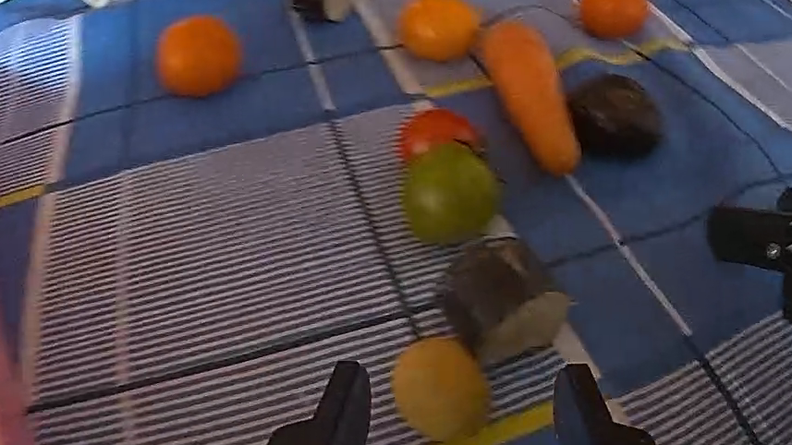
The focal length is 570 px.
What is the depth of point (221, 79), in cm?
24.1
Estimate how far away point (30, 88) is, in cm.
24.4
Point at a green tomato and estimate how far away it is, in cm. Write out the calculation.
Pixel: (451, 190)
Edges: (404, 210), (493, 177)
Size in pixels = sqrt((493 - 404)^2 + (210 - 177)^2) = 95 px
Actual size: about 3.1 cm
Distance from the camera = focal length * actual size / size in pixels = 570 * 3.1 / 95 = 18.6 cm
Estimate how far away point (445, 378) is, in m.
0.138
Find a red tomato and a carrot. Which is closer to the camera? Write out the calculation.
Red tomato: pixel (430, 128), depth: about 20.6 cm
Carrot: pixel (512, 49), depth: about 24.5 cm
Depths: 20.6 < 24.5
Closer: red tomato
